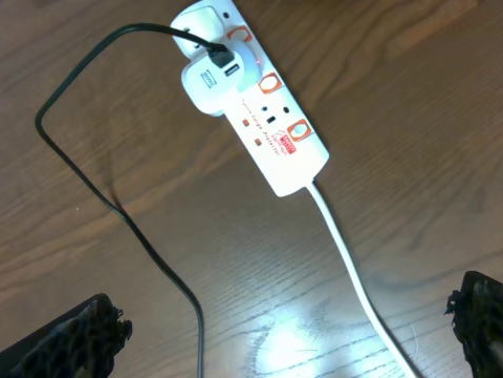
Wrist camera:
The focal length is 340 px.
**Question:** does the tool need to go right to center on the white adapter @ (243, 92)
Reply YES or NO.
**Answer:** NO

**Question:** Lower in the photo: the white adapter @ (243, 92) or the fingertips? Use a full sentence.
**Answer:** The fingertips are lower in the photo.

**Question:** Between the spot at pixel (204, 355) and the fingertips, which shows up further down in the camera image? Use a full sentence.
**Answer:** In the camera image, the spot at pixel (204, 355) appears further down.

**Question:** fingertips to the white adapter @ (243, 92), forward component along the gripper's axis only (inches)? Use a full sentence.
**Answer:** The forward offset of the white adapter @ (243, 92) from the gripper's fingertips along the gripper's axis is 10.4 inches.

